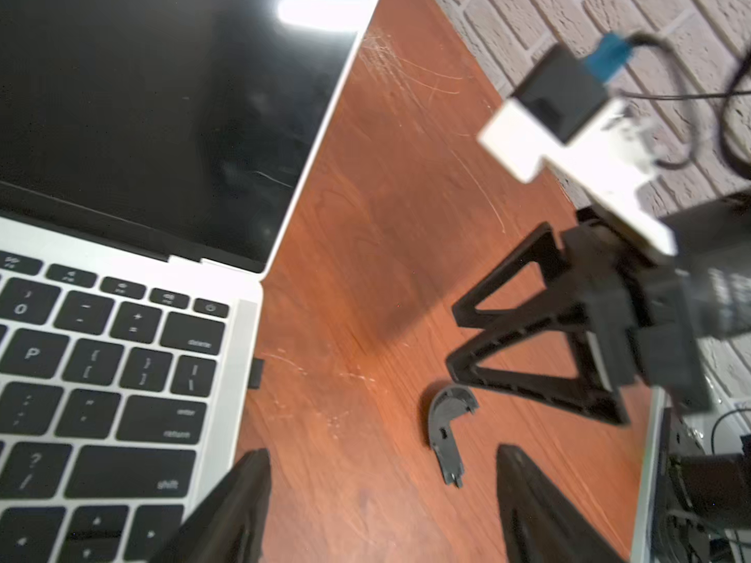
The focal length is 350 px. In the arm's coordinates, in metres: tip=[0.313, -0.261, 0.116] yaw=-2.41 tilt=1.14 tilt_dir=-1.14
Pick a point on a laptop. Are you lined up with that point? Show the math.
Laptop: pixel (119, 81)
Where the gripper would land if lowered vertically: (275, 474)
Gap right in the image ≈ -0.104 m
Gap up in the image ≈ 0.119 m
Image right, in the arm's axes = (cos(yaw), sin(yaw)) = (cos(-2.41), sin(-2.41)) = (-0.744, -0.668)
Image up, in the arm's axes = (-sin(yaw), cos(yaw)) = (0.668, -0.744)
Move = gap right * image right + gap up * image up = -0.104 * (-0.744, -0.668) + 0.119 * (0.668, -0.744) = (0.157, -0.019) m
New position = tip + move = (0.313, -0.261) + (0.157, -0.019) = (0.470, -0.280) m
Distance to move = sqrt(0.157^2 + (-0.019)^2) = 0.158 m
Lined up (within 0.02 m)? 0.158 >= 0.02, so no
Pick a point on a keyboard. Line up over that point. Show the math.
Keyboard: pixel (57, 365)
Where the gripper would land if lowered vertically: (275, 474)
Gap right in the image ≈ -0.095 m
Gap up in the image ≈ 0.032 m
Image right, in the arm's axes = (cos(yaw), sin(yaw)) = (cos(-2.41), sin(-2.41)) = (-0.744, -0.668)
Image up, in the arm's axes = (-sin(yaw), cos(yaw)) = (0.668, -0.744)
Move = gap right * image right + gap up * image up = -0.095 * (-0.744, -0.668) + 0.032 * (0.668, -0.744) = (0.092, 0.040) m
New position = tip + move = (0.313, -0.261) + (0.092, 0.040) = (0.405, -0.221) m
Distance to move = sqrt(0.092^2 + 0.040^2) = 0.100 m
Lined up to begin with (within 0.02 m)? 0.100 >= 0.02, so no
